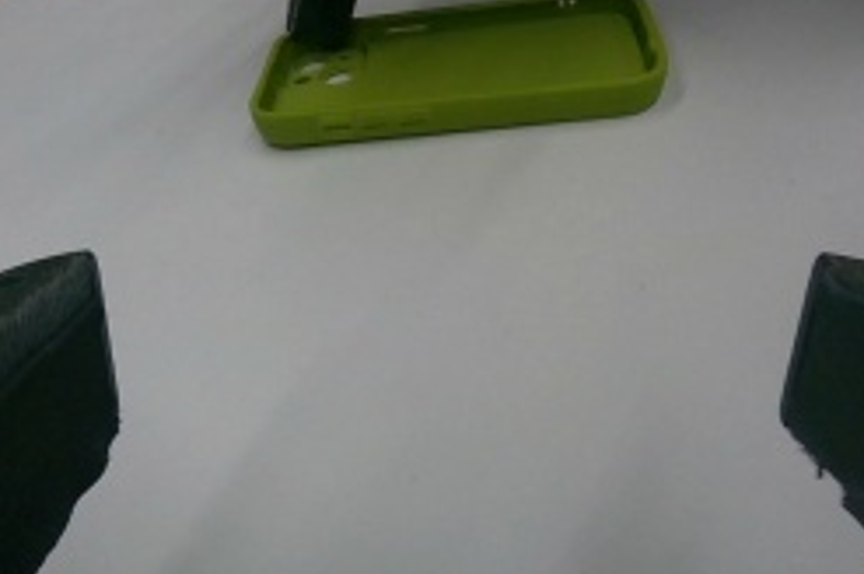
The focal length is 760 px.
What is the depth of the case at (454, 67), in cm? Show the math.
Real size: about 15.5 cm
Opposite edges: (258, 87), (665, 46)
Size in the image = sqrt((665 - 258)^2 + (87 - 46)^2) = 409 px
Distance from the camera = focal length * real size / size in the image = 760 * 15.5 / 409 = 28.8 cm
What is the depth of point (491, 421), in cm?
19.1
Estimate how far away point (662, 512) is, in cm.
16.8
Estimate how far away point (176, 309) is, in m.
0.239
